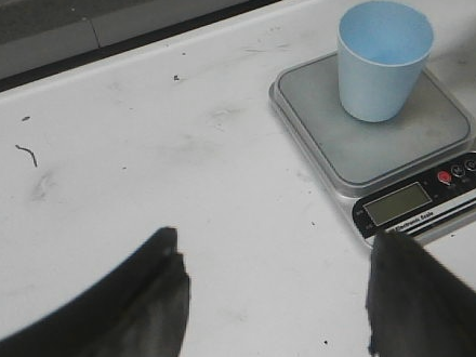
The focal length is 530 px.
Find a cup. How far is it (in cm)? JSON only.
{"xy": [385, 36], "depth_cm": 44.2}
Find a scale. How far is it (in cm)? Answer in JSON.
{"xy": [414, 173], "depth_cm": 44.9}
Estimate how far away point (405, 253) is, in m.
0.104
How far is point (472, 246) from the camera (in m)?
0.435
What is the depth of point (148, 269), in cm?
9.5
